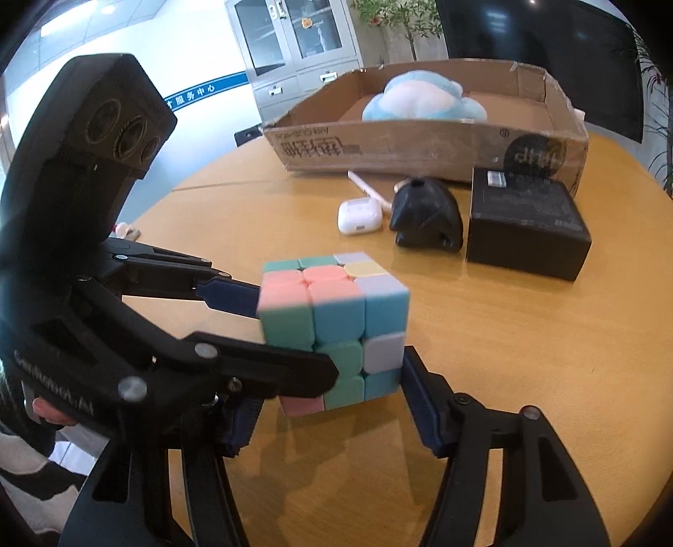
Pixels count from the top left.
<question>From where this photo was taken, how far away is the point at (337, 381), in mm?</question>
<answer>102 mm.</answer>
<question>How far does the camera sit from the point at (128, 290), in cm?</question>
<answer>11.1 cm.</answer>
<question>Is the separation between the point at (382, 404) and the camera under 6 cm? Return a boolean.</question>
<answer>False</answer>
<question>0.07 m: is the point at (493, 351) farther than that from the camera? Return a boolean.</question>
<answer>True</answer>
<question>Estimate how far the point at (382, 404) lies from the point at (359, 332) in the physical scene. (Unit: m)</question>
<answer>0.062 m.</answer>
